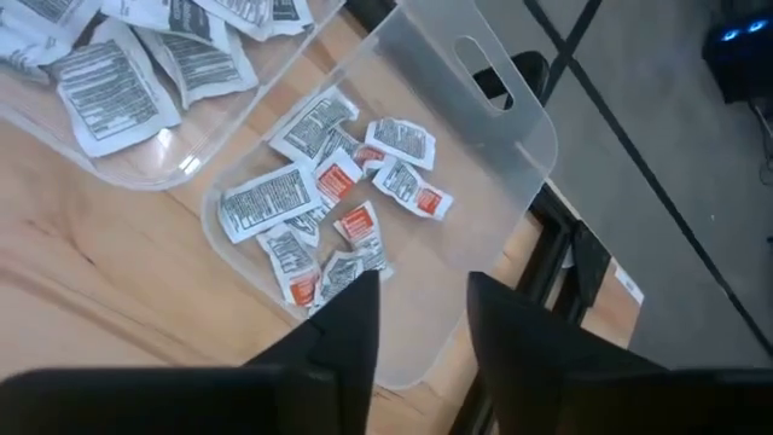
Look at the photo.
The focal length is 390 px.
In this picture, the white printed packet near column 118, row 106 is left of the gripper or right?
a) right
b) left
b
How far forward must the end effector still travel before its fingertips draw level with the white printed packet near column 118, row 106?
a) 107 mm
b) 173 mm
a
In the gripper's camera frame: up or down to point at the white printed packet near column 118, row 106?
a) up
b) down
a
What's the camera's distance to the red-printed packet near column 399, row 181?
a) 155 mm
b) 278 mm
b
